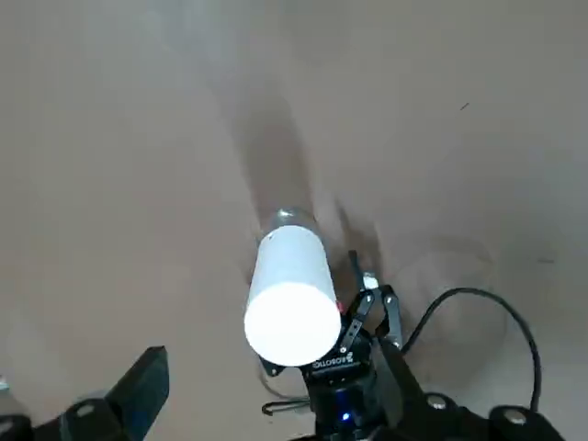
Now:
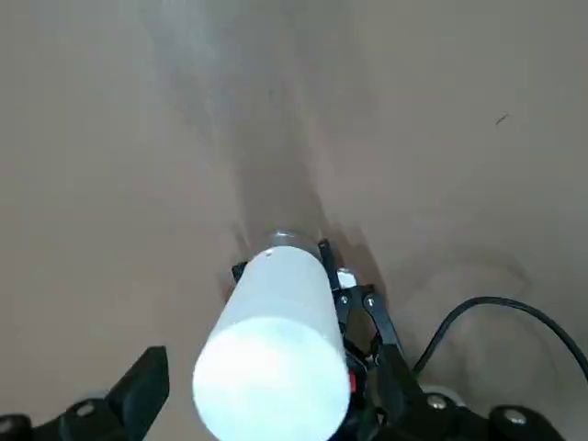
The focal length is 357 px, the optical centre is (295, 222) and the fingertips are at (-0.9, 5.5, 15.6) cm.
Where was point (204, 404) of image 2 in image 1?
[254, 345]
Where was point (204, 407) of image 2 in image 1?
[255, 346]
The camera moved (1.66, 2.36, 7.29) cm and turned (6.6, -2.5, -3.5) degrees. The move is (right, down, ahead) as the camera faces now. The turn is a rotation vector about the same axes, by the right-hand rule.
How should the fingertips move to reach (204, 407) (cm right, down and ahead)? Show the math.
In image 1: (255, 346)
Lens distortion: small
With the camera's turn undone = (255, 346) rotated by (-6.6, 2.5, 3.5) degrees = (260, 391)
Disparity in x = 260 − 204 = 56 px
Pixels from centre = 260 − 295 = -35 px
Depth = (focal length × move right − pixels from centre × move ahead) ÷ disparity = (357 × 1.66 − (-35) × 7.29) ÷ 56 = (592.62 − (-255.15)) ÷ 56 = 847.77 ÷ 56 = 15.1 cm
Right of the camera = (x − centre x) × depth ÷ focal length = (204 − 295) × 15.1 ÷ 357 = -3.8 cm
Down from the camera = (y − centre y) × depth ÷ focal length = (407 − 222) × 15.1 ÷ 357 = 7.8 cm
From the fingertips = (right, down, depth) − fingertips = (-3.8, 7.8, 15.1) − (-0.9, 5.5, 15.6) = (-2.9, 2.3, -0.5) cm
Is that point where the fingertips would close? no
